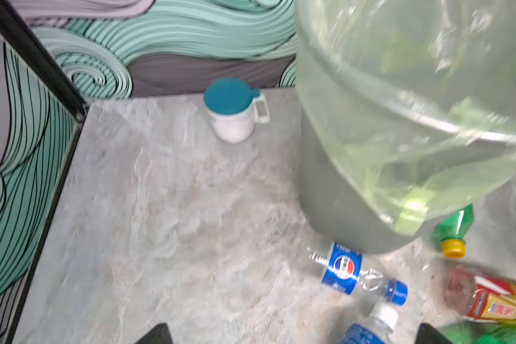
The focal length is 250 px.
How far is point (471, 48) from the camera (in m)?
0.295
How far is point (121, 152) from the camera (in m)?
0.477
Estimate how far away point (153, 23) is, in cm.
46.8
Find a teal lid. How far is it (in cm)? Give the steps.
Location: (229, 95)
Endpoints: (204, 96), (256, 96)
Span in the image = 256 - 204 = 52 px
Physical span ≈ 9.1 cm
Distance from the camera = focal length * physical span / span in the image = 250 * 9.1 / 52 = 43.8 cm
